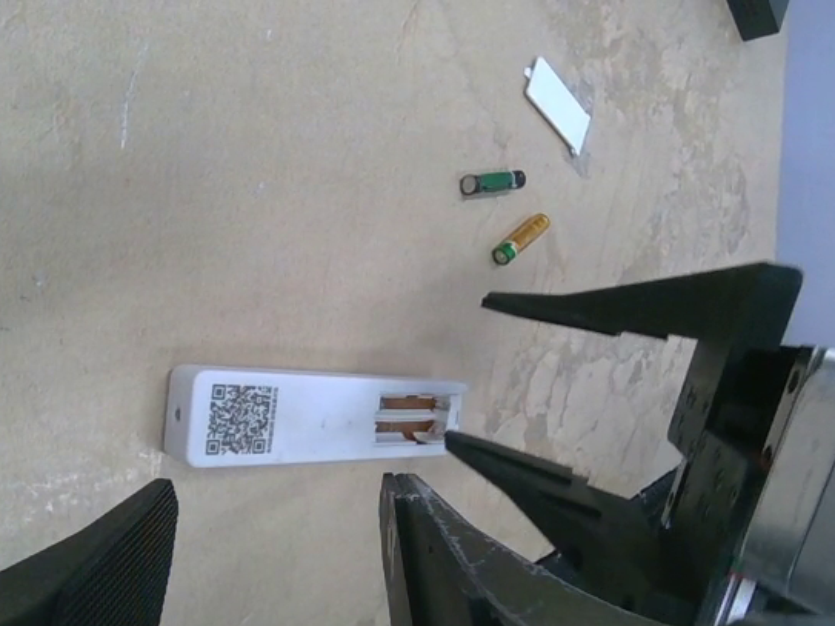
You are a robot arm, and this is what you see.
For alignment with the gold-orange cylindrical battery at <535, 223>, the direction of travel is right.
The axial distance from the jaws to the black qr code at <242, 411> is 7 centimeters.
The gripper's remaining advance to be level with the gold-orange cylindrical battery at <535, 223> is 22 centimeters.
